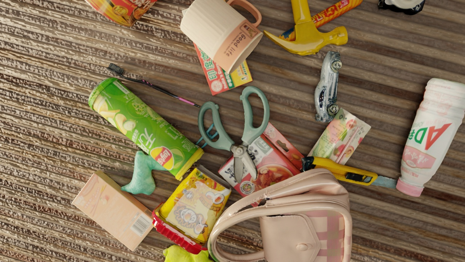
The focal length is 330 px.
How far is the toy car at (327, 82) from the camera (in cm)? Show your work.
Edges: (330, 50), (325, 122)
Real span: about 12.2 cm
Span in pixels = sqrt((330 - 325)^2 + (122 - 50)^2) = 72 px
Distance from the camera = focal length * real span / span in pixels = 330 * 12.2 / 72 = 55.9 cm
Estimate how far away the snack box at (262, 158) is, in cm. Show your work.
Edges: (235, 190), (289, 141)
Real span: about 13.2 cm
Span in pixels = sqrt((289 - 235)^2 + (190 - 141)^2) = 73 px
Distance from the camera = focal length * real span / span in pixels = 330 * 13.2 / 73 = 59.7 cm
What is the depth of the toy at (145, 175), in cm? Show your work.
Edges: (150, 155), (133, 194)
Real span: about 8.1 cm
Span in pixels = sqrt((150 - 133)^2 + (194 - 155)^2) = 43 px
Distance from the camera = focal length * real span / span in pixels = 330 * 8.1 / 43 = 62.2 cm
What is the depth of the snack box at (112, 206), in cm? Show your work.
Edges: (84, 185), (146, 235)
Real span: about 16.0 cm
Span in pixels = sqrt((146 - 84)^2 + (235 - 185)^2) = 80 px
Distance from the camera = focal length * real span / span in pixels = 330 * 16.0 / 80 = 66.0 cm
